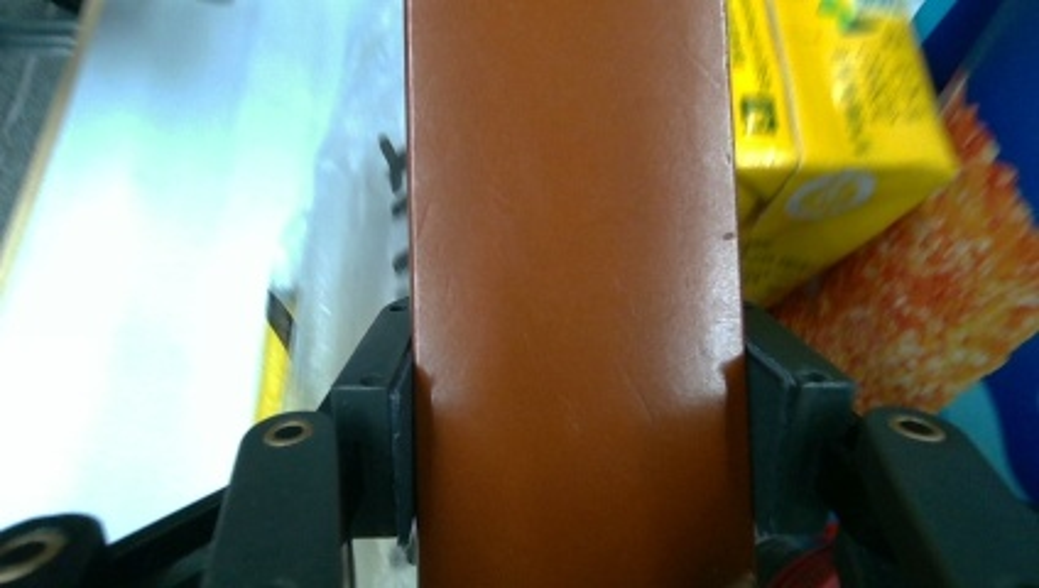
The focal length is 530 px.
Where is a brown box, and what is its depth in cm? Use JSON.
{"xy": [569, 246], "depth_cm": 7.4}
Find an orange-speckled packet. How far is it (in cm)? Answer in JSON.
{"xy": [910, 305], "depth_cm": 10.9}
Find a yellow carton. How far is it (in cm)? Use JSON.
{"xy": [819, 148], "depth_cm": 8.9}
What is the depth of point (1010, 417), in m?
0.094
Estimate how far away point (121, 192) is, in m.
0.202
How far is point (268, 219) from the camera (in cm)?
20.0
